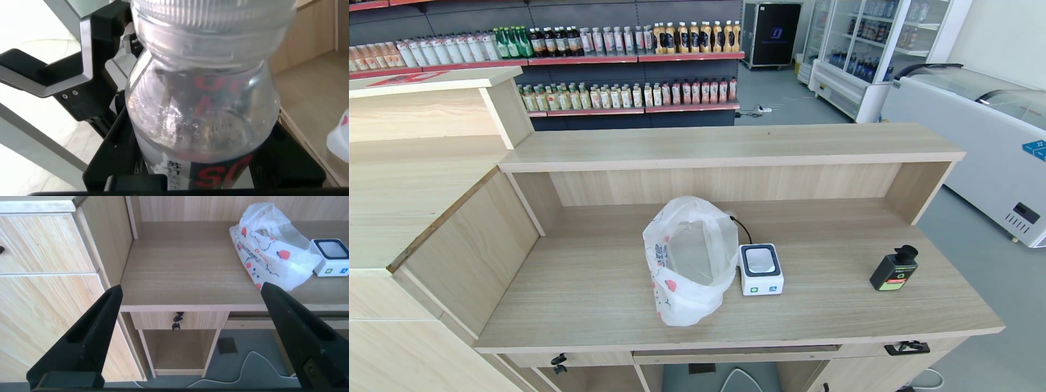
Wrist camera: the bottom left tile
* **pixel <245, 244> depth (from camera) (metres):** 0.488
* **pixel <287, 255>-to-bench at <180, 278> depth gap (metres):** 0.100
* **Euclidean distance pixel <234, 218> to the bench at <180, 278> (metres):** 0.390
